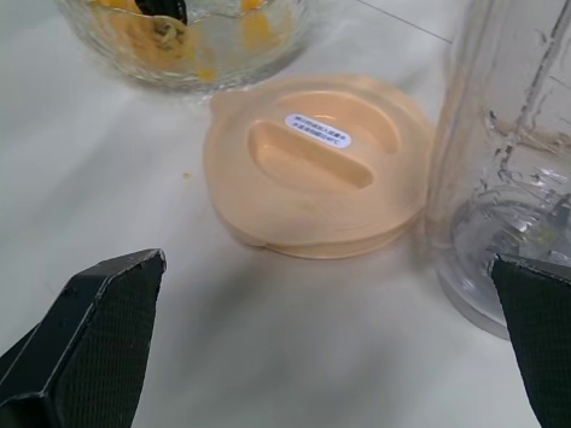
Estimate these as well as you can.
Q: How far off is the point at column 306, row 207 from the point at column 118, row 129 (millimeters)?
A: approximately 143 mm
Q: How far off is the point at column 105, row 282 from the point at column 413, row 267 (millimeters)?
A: approximately 190 mm
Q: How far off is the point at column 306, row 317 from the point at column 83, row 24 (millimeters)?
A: approximately 214 mm
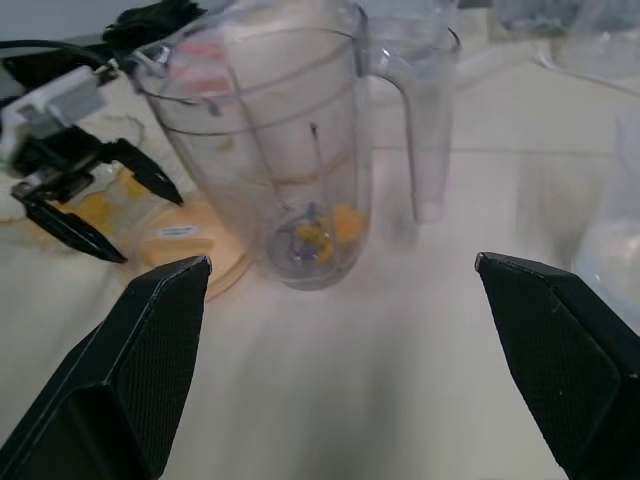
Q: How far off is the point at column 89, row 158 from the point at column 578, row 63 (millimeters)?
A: approximately 507 mm
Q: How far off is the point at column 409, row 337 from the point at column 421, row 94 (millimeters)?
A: approximately 157 mm
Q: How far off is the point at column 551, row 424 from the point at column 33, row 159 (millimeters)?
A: approximately 317 mm
